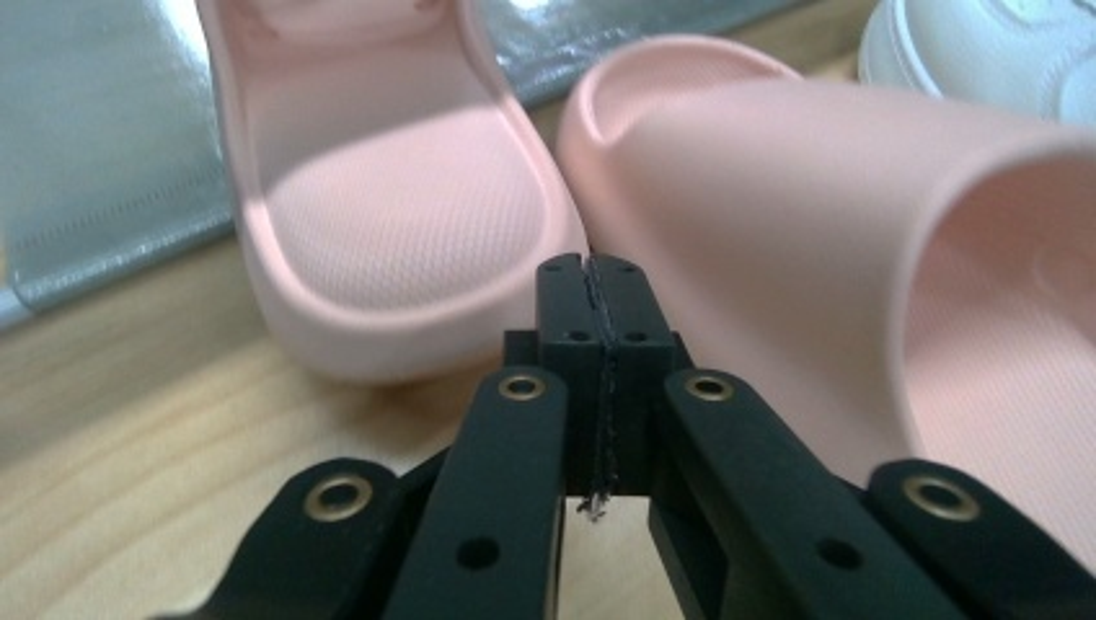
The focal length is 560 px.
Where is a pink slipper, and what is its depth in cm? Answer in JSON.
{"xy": [404, 210], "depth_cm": 13.8}
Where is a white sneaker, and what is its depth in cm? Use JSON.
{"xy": [1001, 52], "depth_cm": 19.0}
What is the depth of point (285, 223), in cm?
13.8
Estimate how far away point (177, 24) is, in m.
0.248
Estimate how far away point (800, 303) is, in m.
0.125
